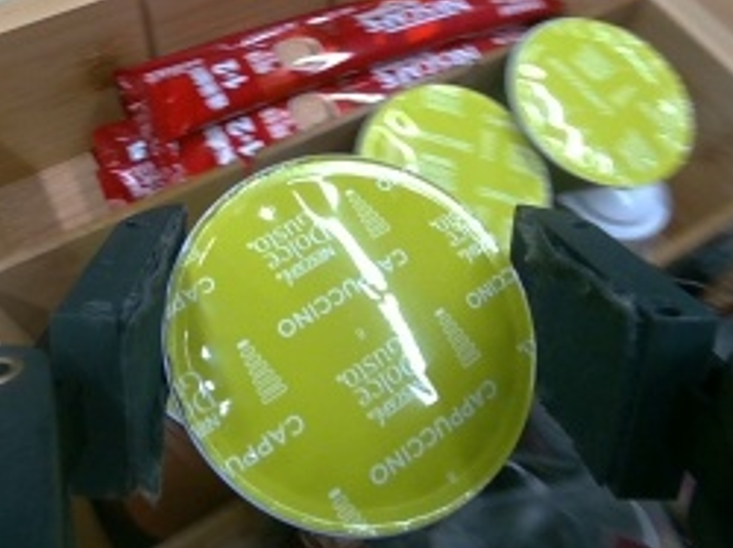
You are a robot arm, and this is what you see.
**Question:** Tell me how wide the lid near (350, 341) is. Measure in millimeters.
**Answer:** I'd estimate 44mm.

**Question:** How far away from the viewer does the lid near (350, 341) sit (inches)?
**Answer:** Roughly 2.9in.

